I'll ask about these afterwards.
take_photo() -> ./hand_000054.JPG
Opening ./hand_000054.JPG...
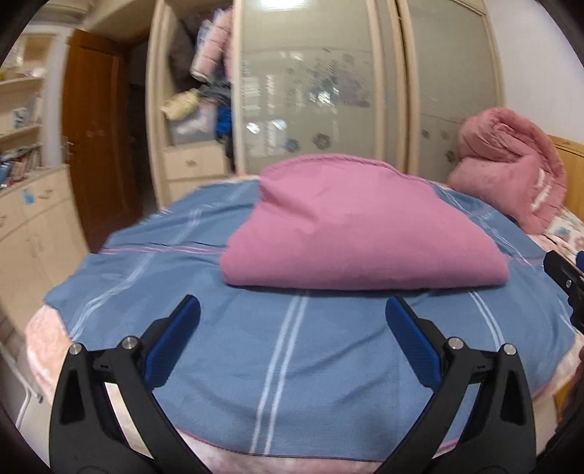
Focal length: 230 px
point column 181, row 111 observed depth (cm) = 109.6
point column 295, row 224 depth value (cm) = 32.5
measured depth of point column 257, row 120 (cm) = 109.5
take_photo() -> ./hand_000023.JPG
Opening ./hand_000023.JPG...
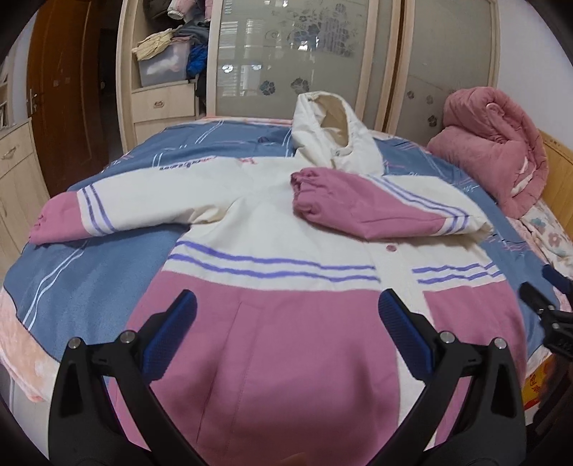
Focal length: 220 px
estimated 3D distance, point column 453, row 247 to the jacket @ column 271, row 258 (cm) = 30.0
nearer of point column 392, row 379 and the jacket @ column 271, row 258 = point column 392, row 379
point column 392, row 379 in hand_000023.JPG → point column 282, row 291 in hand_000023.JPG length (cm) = 13.9
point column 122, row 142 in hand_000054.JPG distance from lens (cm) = 160.4
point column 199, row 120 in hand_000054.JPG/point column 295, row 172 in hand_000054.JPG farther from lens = point column 199, row 120 in hand_000054.JPG
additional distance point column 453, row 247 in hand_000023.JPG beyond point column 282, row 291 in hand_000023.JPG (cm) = 8.8
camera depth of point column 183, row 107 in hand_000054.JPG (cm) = 108.1
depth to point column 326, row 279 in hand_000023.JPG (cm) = 22.2
